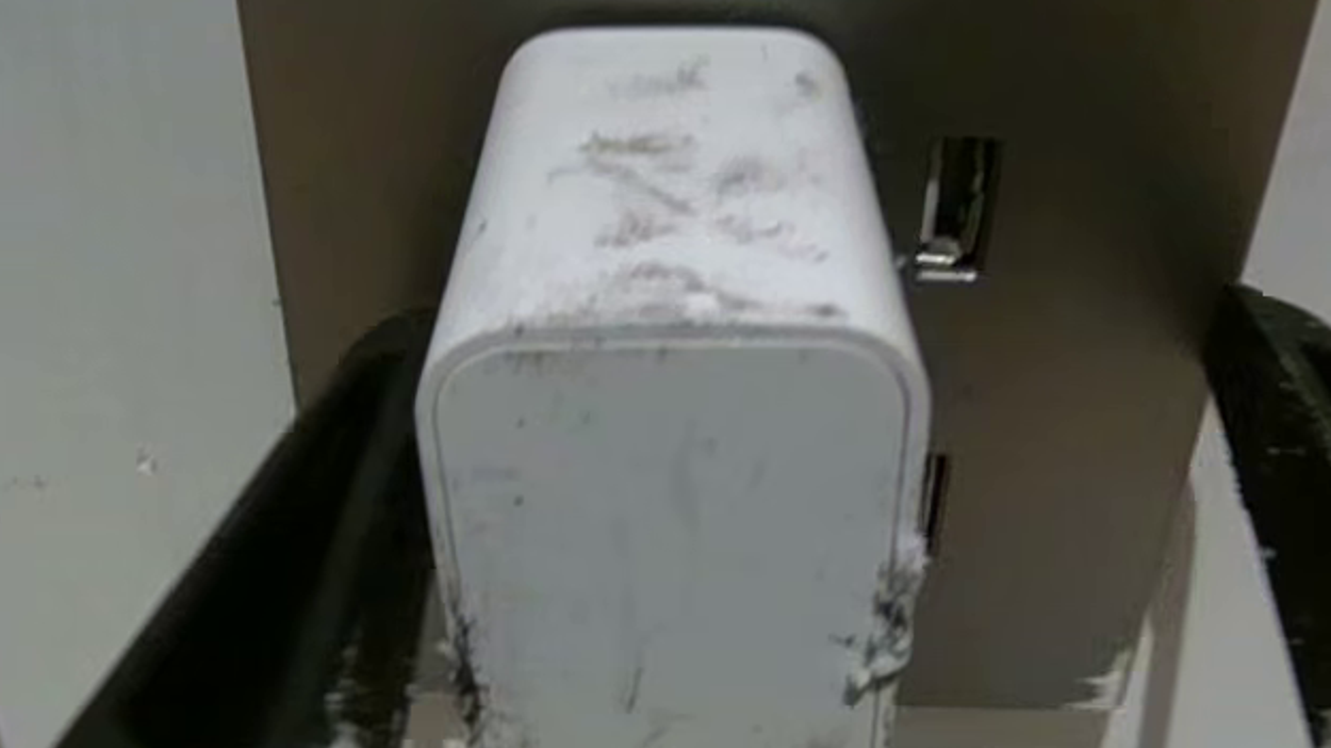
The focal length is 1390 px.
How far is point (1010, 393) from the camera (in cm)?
12.6
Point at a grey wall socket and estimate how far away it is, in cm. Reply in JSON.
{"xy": [1099, 105], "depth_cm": 11.0}
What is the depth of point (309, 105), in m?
0.11
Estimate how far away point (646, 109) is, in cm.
8.9
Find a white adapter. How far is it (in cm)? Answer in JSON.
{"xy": [674, 465], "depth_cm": 7.4}
